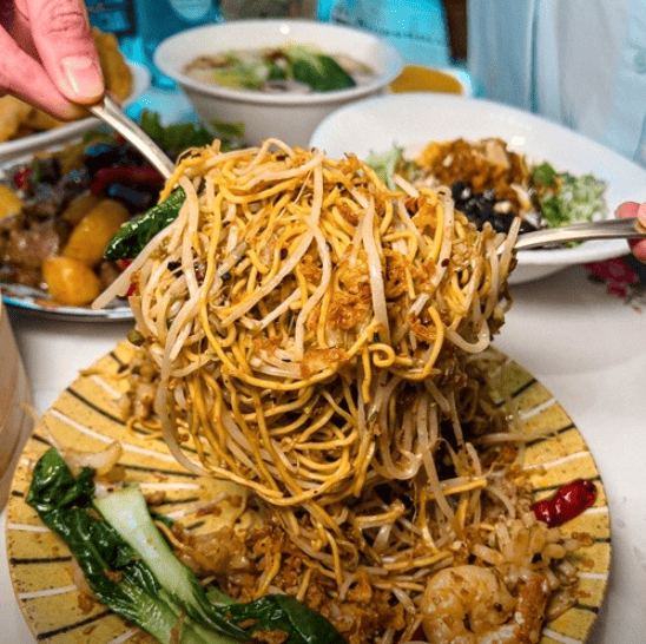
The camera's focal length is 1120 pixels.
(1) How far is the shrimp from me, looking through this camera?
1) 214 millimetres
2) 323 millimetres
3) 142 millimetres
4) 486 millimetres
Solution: 4
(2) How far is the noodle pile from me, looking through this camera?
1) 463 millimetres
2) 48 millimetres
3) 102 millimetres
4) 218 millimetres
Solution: 1
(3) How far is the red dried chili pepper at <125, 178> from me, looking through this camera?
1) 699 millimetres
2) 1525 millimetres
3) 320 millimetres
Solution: 1
